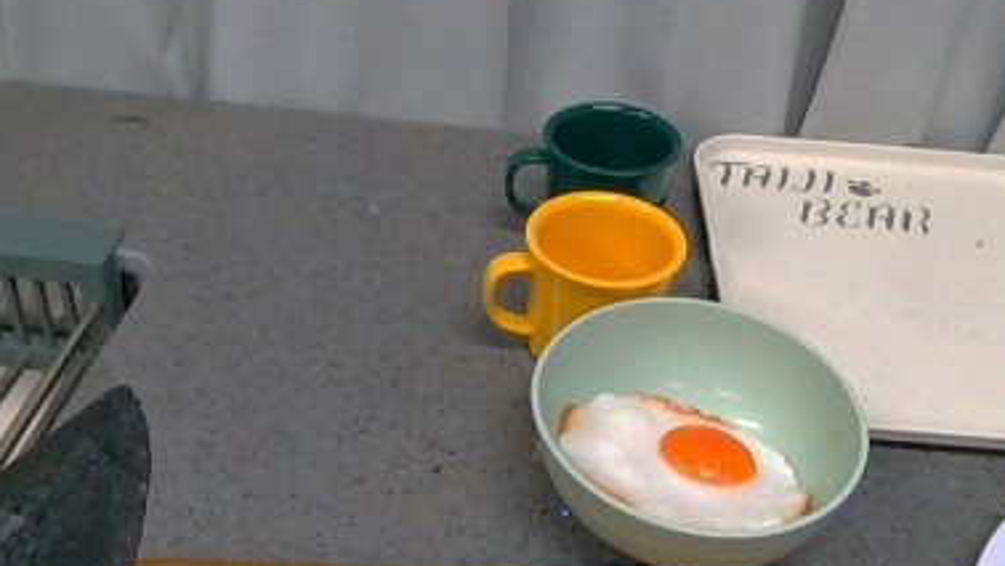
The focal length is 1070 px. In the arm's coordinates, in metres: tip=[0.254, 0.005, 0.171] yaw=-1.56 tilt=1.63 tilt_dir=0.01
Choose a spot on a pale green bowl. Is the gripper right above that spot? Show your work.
Pale green bowl: pixel (713, 357)
Going straight down, the gripper lands: below the picture
Gap right in the picture ≈ 0.099 m
Gap up in the picture ≈ 0.321 m
Picture right, in the arm's axes = (cos(yaw), sin(yaw)) = (cos(-1.56), sin(-1.56)) = (0.011, -1.000)
Picture up, in the arm's axes = (-sin(yaw), cos(yaw)) = (1.000, 0.011)
Move = gap right × picture right + gap up × picture up = 0.099 × (0.011, -1.000) + 0.321 × (1.000, 0.011) = (0.322, -0.095) m
New position = tip + move = (0.254, 0.005) + (0.322, -0.095) = (0.576, -0.090) m
Length of the move = √(0.322² + (-0.095)²) = 0.336 m
Lined up (within 0.02 m)? 0.336 ≥ 0.02, so no
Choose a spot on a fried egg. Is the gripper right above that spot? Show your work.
Fried egg: pixel (660, 455)
Going straight down, the gripper lands: below the picture
Gap right in the picture ≈ 0.069 m
Gap up in the picture ≈ 0.269 m
Picture right, in the arm's axes = (cos(yaw), sin(yaw)) = (cos(-1.56), sin(-1.56)) = (0.011, -1.000)
Picture up, in the arm's axes = (-sin(yaw), cos(yaw)) = (1.000, 0.011)
Move = gap right × picture right + gap up × picture up = 0.069 × (0.011, -1.000) + 0.269 × (1.000, 0.011) = (0.270, -0.066) m
New position = tip + move = (0.254, 0.005) + (0.270, -0.066) = (0.524, -0.061) m
Length of the move = √(0.270² + (-0.066)²) = 0.278 m
Lined up (within 0.02 m)? 0.278 ≥ 0.02, so no
